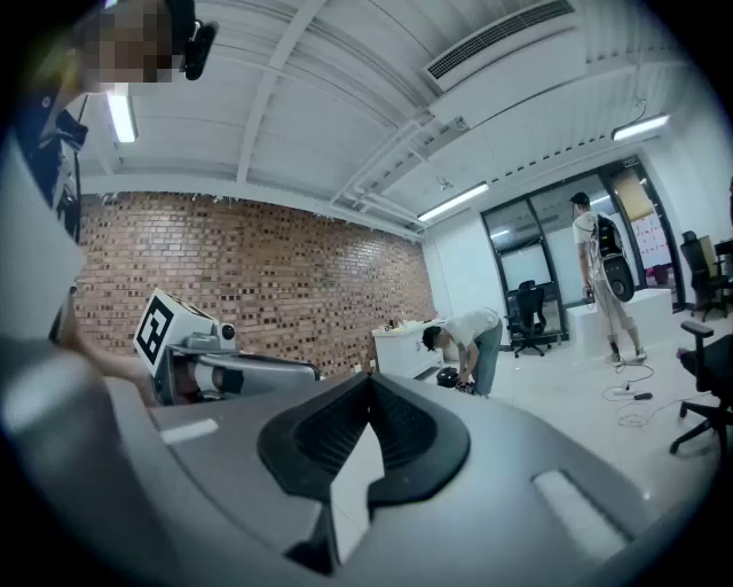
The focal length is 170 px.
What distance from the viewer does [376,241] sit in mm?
2778

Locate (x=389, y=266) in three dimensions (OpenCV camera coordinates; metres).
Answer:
(0.313, -0.362, 2.848)

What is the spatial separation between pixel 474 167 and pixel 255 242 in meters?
3.063

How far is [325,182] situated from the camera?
2141mm

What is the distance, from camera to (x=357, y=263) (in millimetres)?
2424

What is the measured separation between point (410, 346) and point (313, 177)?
99.84 inches

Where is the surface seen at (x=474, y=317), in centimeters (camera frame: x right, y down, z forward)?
(87.1, 24.1, 132.5)

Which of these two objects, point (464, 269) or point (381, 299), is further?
point (464, 269)

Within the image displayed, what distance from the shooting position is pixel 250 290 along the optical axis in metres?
1.481

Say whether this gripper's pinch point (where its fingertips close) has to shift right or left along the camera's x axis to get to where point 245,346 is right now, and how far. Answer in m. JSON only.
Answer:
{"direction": "left", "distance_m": 1.148}

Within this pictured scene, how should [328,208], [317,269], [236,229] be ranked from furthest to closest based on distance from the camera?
[328,208] > [317,269] > [236,229]

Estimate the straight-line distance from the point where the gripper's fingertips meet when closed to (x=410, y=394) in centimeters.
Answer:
4.0

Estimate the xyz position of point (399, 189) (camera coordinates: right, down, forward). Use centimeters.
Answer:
(43.7, -153.9, 248.1)

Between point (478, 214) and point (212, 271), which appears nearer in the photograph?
point (212, 271)

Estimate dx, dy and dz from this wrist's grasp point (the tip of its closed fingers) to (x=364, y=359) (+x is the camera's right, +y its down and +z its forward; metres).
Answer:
(-0.075, 0.874, 2.060)

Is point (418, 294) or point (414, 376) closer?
point (414, 376)

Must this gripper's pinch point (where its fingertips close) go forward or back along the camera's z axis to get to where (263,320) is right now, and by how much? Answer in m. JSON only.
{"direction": "forward", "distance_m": 1.406}

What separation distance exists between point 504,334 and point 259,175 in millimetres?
4357

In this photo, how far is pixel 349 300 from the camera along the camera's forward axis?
2214 mm

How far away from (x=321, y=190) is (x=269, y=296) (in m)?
1.667

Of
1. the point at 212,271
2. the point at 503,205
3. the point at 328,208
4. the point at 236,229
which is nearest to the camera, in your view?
the point at 212,271

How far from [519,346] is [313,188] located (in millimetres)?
3960

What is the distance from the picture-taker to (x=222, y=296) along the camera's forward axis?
4.283ft

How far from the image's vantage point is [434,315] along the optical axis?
3.443 m

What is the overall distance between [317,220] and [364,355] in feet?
6.157

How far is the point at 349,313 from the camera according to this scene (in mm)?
2168

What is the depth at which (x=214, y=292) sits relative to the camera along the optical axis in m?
1.262
